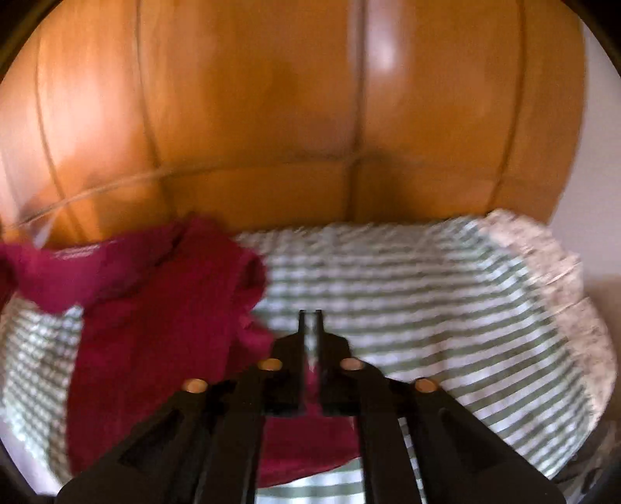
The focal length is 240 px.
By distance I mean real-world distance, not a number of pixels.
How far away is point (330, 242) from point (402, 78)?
299 millimetres

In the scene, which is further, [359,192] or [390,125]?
[359,192]

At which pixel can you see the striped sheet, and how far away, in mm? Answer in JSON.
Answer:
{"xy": [427, 310], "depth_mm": 292}

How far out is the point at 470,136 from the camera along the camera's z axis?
0.334m

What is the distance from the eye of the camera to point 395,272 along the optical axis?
0.342 meters

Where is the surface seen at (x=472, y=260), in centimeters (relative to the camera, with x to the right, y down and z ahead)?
(28.6, -0.1, 35.9)

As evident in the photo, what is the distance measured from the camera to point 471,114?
11.98 inches

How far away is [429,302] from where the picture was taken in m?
0.302

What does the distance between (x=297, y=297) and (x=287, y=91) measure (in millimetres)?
296

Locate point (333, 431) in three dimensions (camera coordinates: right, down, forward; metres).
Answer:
(0.021, 0.165, 0.188)

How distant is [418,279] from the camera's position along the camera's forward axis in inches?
13.07

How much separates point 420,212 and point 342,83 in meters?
0.287

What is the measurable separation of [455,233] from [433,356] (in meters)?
0.272

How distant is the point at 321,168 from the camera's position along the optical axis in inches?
14.84

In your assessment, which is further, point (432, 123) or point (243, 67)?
point (432, 123)

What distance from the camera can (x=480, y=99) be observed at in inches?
11.05

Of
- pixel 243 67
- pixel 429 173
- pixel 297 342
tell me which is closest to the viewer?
pixel 297 342

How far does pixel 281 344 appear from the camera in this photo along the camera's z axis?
3.67 inches
